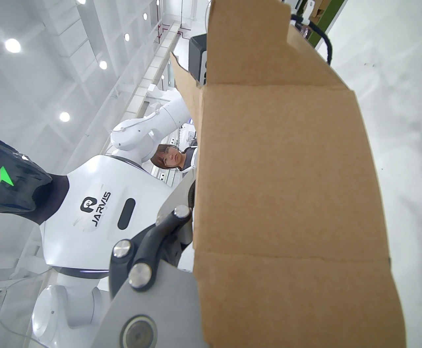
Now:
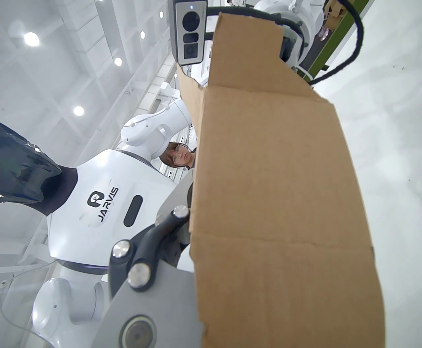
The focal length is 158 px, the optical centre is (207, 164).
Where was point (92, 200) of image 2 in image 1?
[85, 206]
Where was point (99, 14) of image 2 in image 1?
[82, 17]
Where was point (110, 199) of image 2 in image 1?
[103, 203]
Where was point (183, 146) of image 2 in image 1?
[173, 148]
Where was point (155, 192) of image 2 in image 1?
[147, 194]
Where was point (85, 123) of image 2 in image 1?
[72, 128]
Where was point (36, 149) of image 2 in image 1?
[24, 158]
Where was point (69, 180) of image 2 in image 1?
[61, 187]
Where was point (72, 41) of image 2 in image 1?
[54, 45]
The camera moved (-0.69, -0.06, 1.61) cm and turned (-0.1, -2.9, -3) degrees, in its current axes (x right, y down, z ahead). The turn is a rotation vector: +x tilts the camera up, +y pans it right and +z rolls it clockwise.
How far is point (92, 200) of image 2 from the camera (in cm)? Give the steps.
In image 1: (85, 206)
Lens distortion: too large to triangulate
Depth by eye ≈ 31.2 cm
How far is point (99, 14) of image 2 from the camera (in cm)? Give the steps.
In image 1: (82, 17)
Lens distortion: too large to triangulate
Depth by eye ≈ 370.2 cm
